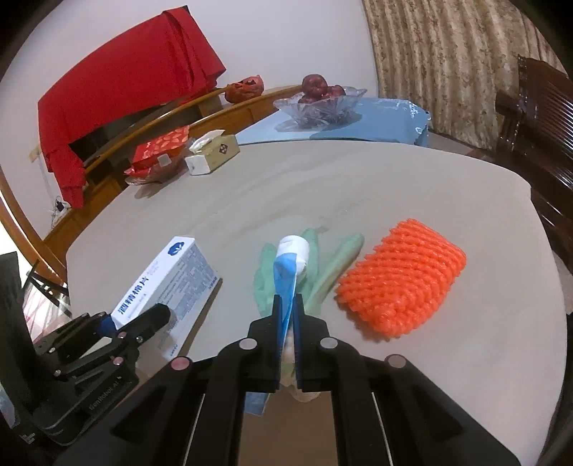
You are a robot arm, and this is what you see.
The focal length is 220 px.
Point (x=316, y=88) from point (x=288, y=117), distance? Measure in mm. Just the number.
260
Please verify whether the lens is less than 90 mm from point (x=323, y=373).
Yes.
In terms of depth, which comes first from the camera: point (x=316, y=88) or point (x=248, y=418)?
point (x=248, y=418)
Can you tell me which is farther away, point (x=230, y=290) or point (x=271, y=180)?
point (x=271, y=180)
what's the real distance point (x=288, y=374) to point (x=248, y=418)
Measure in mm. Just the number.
72
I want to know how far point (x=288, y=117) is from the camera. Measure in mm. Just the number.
720
